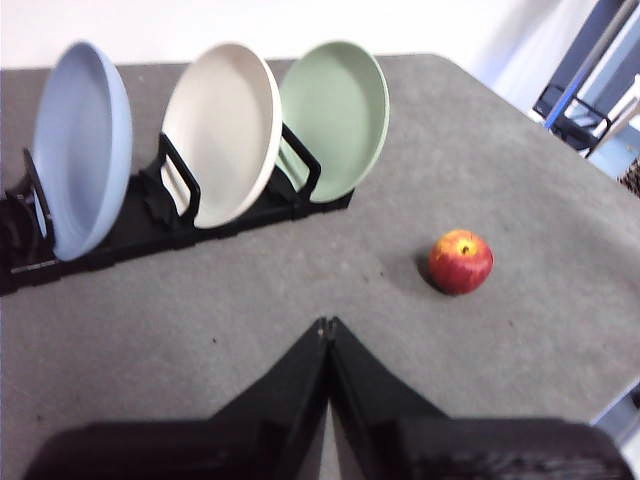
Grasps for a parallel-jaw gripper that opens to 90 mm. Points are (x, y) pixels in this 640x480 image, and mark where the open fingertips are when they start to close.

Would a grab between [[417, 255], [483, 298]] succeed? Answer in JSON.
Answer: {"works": false, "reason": "slips"}

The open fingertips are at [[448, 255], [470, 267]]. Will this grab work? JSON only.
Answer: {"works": false, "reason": "too_narrow"}

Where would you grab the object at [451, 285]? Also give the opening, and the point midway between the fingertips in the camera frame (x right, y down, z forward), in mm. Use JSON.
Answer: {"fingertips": [[426, 244], [490, 286]], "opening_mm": 90, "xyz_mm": [158, 29, 552]}

